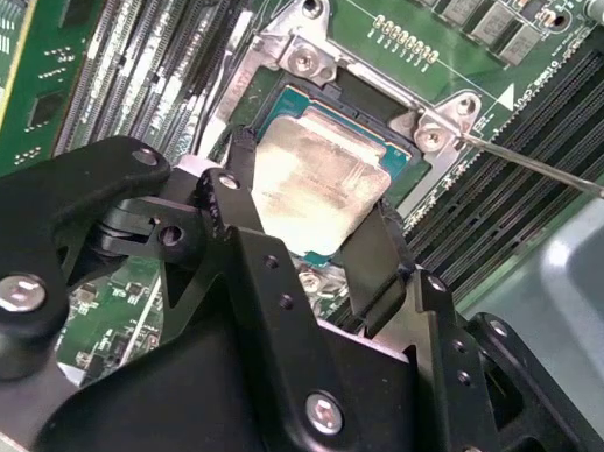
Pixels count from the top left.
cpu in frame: true
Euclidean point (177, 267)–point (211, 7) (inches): 3
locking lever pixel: (561, 178)
